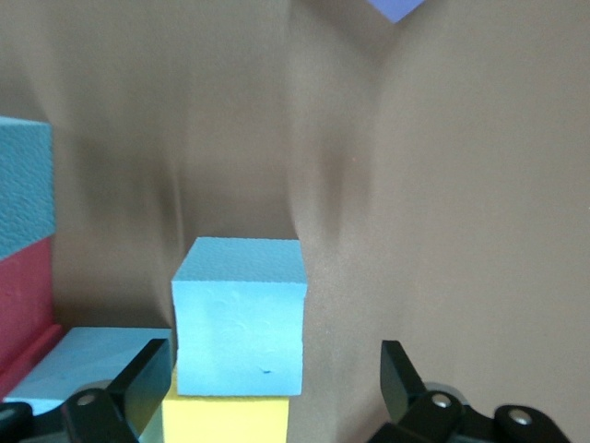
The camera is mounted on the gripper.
**Along the viewing direction, how far away is the light blue block near (238,288)? A rough figure will do.**
approximately 0.15m

**Not the length, the width: how wide is the light blue block near (238,288)? A rough figure will do.**
approximately 0.05m

**Whats the length of the light blue block near (238,288)
A rough figure will do.**
approximately 0.08m

**So how far away from us is the placed yellow cube near (194,419) in this picture? A rough figure will do.**
approximately 0.16m

